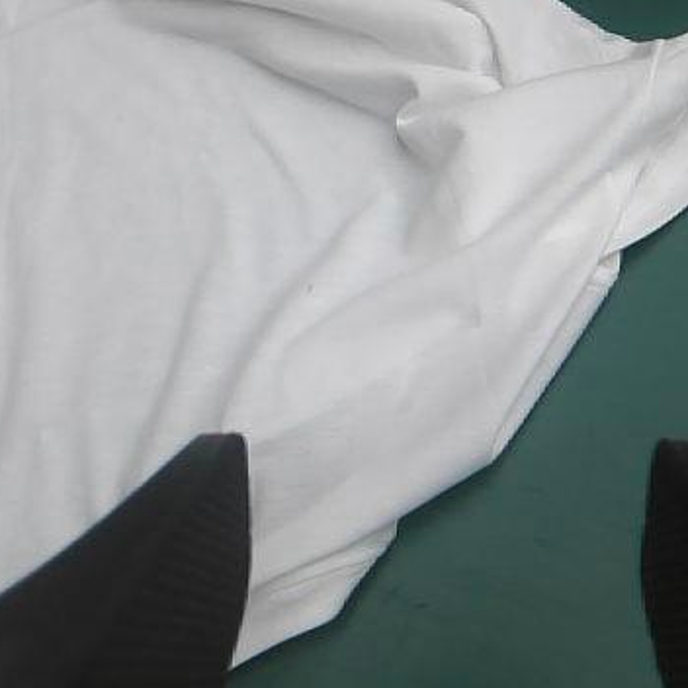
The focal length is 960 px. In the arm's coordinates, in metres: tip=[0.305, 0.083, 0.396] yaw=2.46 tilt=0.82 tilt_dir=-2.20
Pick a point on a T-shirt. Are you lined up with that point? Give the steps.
T-shirt: at (169, 174)
Spot straight below the gripper: (470, 665)
Gap right in the image ≈ -0.155 m
Gap up in the image ≈ 0.228 m
Image right, in the arm's axes = (cos(yaw), sin(yaw)) = (cos(2.46), sin(2.46)) = (-0.777, 0.630)
Image up, in the arm's axes = (-sin(yaw), cos(yaw)) = (-0.630, -0.777)
Move = gap right · image right + gap up · image up = -0.155 · (-0.777, 0.630) + 0.228 · (-0.630, -0.777) = (-0.023, -0.275) m
Goal = tip + move = (0.305, 0.083) + (-0.023, -0.275) = (0.282, -0.192) m
Length of the move = √((-0.023)² + (-0.275)²) = 0.276 m
Lined up (within 0.02 m)? 0.276 ≥ 0.02, so no
